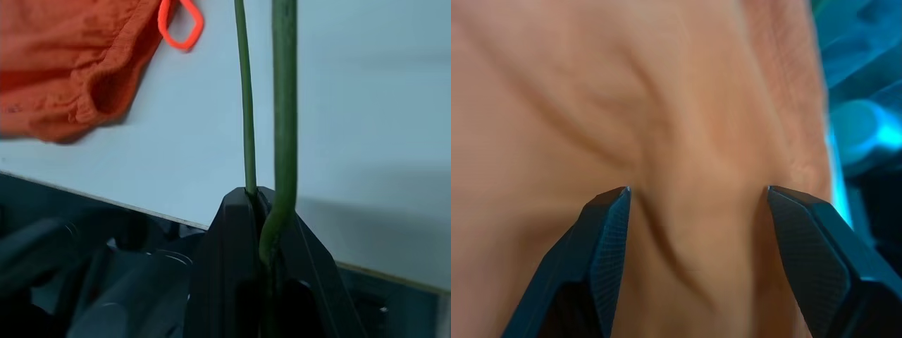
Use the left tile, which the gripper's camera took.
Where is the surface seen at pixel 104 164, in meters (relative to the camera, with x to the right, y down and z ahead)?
(-0.087, -0.003, 0.206)

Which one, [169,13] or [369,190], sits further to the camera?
[169,13]

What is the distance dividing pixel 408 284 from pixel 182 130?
0.147 m

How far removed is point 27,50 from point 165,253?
0.861ft

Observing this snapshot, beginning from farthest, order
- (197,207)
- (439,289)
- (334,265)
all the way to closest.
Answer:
(197,207)
(439,289)
(334,265)

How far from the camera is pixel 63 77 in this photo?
0.213 metres

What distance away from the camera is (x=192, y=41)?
192mm

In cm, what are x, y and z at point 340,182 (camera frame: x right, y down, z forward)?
(6.0, 0.7, 13.9)

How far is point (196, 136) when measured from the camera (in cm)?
17.8

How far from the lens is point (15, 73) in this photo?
0.216 metres

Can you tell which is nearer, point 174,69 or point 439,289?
point 439,289

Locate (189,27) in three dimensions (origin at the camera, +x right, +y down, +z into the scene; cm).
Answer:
(-2.4, -10.2, 19.8)

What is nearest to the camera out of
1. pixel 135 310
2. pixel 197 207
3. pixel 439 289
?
pixel 439 289

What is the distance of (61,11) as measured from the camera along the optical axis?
0.219 m

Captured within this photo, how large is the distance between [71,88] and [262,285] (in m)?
0.208

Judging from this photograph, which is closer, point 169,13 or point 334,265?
point 334,265

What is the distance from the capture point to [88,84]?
0.646 feet

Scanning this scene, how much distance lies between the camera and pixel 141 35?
20.1 centimetres

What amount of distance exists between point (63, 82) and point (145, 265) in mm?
227

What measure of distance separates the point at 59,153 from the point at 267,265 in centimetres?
21.9

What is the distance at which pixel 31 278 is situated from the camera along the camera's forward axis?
0.412 meters

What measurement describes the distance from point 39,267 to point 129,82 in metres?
0.370

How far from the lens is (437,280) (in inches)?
4.66
